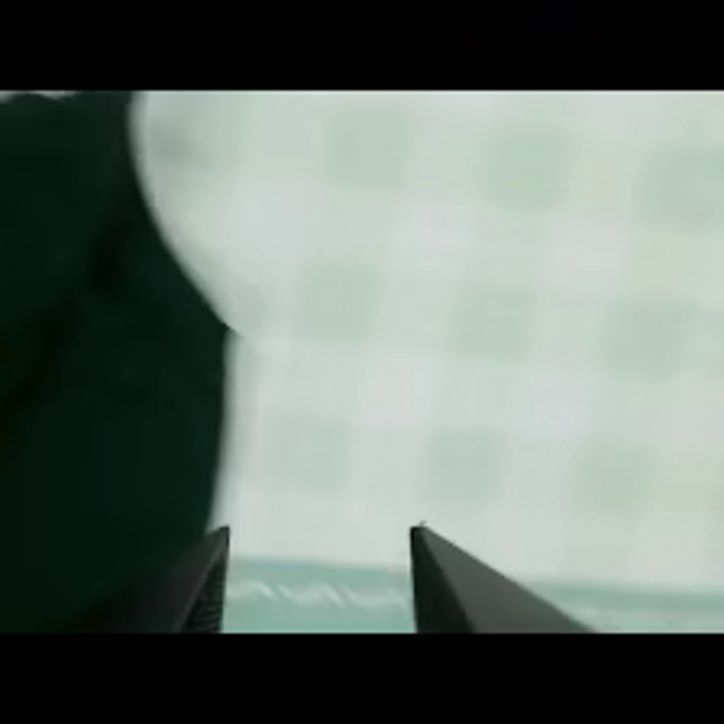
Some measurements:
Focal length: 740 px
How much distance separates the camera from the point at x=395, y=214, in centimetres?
37.5

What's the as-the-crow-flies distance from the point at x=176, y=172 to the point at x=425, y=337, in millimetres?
150

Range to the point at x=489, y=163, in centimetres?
37.5

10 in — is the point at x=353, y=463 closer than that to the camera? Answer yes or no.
No.

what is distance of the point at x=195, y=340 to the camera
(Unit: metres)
0.377

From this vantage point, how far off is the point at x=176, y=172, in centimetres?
36.6

